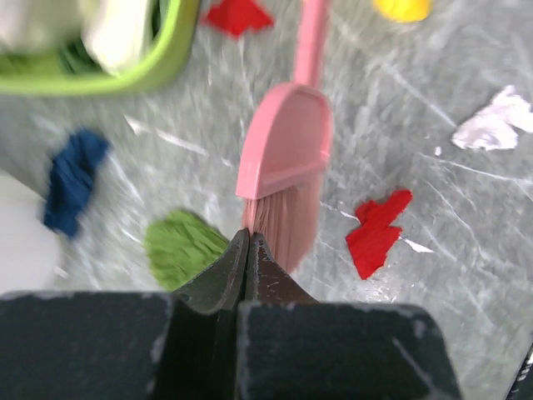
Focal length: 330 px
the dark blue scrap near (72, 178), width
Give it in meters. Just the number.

0.048

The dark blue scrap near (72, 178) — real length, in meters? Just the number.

0.111

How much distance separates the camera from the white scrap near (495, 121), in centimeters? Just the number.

26.7

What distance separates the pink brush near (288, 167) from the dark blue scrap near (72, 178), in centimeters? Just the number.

25.6

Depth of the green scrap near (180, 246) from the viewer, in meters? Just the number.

0.316

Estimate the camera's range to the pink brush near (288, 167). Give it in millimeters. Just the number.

162

